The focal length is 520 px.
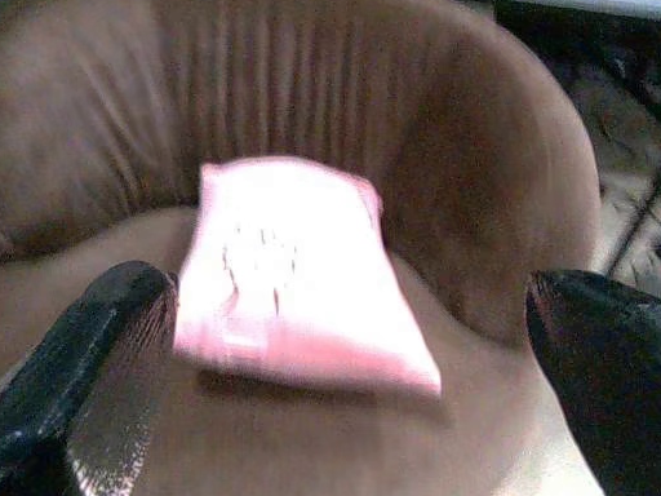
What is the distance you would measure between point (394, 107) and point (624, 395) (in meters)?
0.698

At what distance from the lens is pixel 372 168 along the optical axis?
2.504 ft

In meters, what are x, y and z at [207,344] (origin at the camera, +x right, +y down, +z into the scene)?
(-0.106, 0.083, 0.447)

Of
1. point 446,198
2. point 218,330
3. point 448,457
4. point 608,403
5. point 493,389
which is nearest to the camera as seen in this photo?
point 608,403

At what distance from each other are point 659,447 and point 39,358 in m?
0.081

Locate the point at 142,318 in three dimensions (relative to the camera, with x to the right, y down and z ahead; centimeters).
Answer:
(-2.9, 1.1, 7.9)

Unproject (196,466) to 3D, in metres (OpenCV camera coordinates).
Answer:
(-0.123, 0.201, 0.476)

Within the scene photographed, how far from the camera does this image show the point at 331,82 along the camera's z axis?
2.454 feet

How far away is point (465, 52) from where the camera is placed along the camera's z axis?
2.329ft

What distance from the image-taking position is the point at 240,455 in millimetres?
488

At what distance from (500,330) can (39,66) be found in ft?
2.134

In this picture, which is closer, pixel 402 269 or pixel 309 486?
pixel 309 486

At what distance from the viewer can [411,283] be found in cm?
74.3

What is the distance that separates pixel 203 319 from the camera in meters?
0.446

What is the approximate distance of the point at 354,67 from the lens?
0.742 m

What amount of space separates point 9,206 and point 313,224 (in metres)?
0.374

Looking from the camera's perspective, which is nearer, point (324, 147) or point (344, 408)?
point (344, 408)

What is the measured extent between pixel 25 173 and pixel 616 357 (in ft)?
2.263

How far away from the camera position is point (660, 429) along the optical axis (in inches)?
2.75

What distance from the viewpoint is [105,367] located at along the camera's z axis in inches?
2.58

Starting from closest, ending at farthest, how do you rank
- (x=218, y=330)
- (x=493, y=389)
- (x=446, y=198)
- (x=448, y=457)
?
(x=218, y=330) → (x=448, y=457) → (x=493, y=389) → (x=446, y=198)

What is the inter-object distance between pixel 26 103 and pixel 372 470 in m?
0.569

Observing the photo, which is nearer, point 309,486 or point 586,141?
point 309,486
